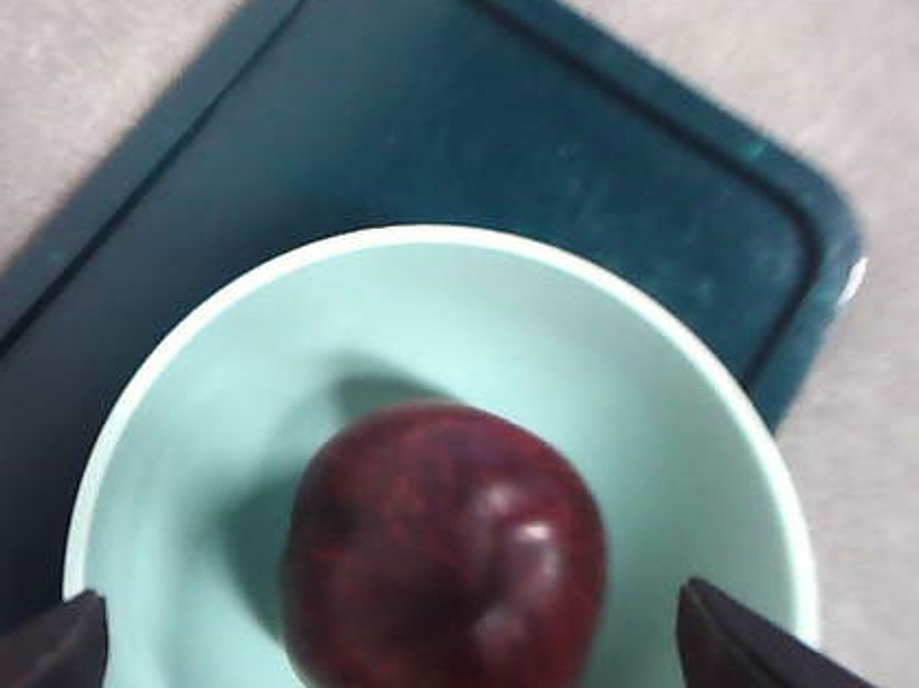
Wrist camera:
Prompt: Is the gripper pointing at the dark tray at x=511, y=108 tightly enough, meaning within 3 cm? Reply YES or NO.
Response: NO

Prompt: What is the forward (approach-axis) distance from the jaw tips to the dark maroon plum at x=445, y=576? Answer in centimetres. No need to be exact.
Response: approximately 4 cm

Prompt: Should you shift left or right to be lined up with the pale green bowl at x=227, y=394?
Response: left

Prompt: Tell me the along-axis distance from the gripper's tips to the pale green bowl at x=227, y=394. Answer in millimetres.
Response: approximately 74 mm

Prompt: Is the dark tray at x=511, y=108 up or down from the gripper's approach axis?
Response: up

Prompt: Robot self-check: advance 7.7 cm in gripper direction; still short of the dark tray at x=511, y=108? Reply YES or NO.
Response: YES

